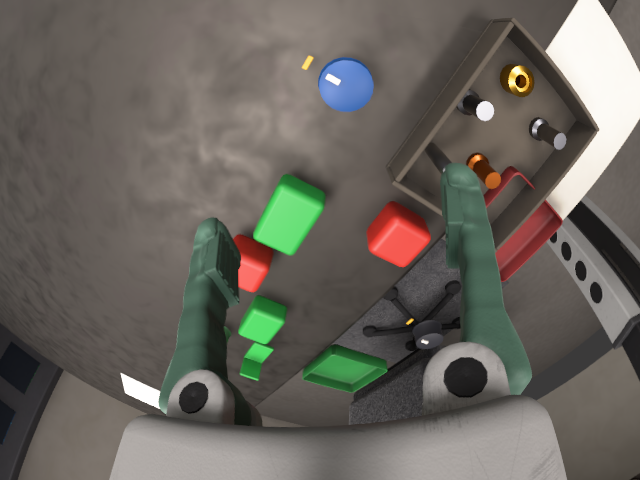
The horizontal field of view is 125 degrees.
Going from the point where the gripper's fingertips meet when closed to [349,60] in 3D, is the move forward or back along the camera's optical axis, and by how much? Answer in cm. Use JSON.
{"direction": "forward", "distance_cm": 10.3}

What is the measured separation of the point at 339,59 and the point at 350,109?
0.057 meters

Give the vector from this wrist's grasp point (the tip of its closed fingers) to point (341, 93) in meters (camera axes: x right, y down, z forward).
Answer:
(0.015, -0.126, 0.117)

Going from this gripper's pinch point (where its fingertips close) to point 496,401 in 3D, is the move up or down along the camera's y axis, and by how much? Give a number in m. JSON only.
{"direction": "down", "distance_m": 0.038}

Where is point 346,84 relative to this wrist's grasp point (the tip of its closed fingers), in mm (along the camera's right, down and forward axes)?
(19, -134, 111)

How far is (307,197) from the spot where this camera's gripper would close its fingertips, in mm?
194

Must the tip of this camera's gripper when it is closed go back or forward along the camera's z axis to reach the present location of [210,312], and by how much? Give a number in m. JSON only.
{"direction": "back", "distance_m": 0.037}

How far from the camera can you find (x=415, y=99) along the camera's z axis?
0.927 ft

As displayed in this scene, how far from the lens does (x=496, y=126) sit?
0.279 meters

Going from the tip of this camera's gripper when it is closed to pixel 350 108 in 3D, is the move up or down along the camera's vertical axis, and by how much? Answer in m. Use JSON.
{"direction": "up", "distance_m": 0.115}

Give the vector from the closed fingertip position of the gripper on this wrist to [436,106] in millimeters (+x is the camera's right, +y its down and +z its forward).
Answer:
(115, -126, 129)

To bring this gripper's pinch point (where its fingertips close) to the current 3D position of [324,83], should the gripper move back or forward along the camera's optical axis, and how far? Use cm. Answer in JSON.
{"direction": "forward", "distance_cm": 11.3}

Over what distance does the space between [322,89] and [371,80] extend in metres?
0.047

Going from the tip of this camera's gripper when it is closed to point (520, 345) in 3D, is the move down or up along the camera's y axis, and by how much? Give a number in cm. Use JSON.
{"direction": "down", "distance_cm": 3.5}

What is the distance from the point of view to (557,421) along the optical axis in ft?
7.573

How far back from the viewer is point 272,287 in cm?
46.8

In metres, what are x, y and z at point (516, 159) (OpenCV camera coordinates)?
(0.246, -0.101, 0.300)

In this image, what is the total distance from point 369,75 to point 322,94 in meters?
0.049

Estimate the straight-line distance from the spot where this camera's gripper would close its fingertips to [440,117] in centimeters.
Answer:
18.9

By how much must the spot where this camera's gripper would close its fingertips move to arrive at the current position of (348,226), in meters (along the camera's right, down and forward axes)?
(0.032, -0.006, 0.253)
